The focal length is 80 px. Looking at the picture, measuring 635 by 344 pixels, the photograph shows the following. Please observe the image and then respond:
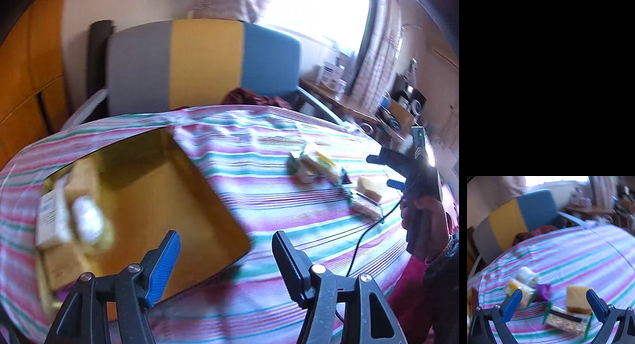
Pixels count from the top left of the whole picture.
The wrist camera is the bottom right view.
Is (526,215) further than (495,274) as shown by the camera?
Yes

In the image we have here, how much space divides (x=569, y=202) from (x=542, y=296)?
1.27 meters

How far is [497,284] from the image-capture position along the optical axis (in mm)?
268

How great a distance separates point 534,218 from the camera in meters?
0.74

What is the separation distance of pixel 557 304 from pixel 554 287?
5.3 cm

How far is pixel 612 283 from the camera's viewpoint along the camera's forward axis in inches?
6.62

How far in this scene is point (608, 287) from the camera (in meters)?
0.17

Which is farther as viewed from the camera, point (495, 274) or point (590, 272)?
point (495, 274)

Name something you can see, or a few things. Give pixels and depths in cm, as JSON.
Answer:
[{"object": "striped tablecloth", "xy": [599, 258], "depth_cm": 23.9}]

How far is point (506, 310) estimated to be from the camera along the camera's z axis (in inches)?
2.37

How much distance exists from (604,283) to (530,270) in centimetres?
22.3

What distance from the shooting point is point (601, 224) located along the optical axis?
0.43 metres

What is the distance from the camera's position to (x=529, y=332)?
13.3 cm

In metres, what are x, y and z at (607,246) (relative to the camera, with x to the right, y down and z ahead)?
(0.237, -0.064, 0.271)

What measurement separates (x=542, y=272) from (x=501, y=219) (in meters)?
0.80

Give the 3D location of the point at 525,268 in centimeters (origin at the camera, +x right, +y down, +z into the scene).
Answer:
(-8.1, 2.7, 24.1)

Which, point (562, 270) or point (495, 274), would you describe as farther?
point (495, 274)

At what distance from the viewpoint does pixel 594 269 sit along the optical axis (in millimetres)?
218
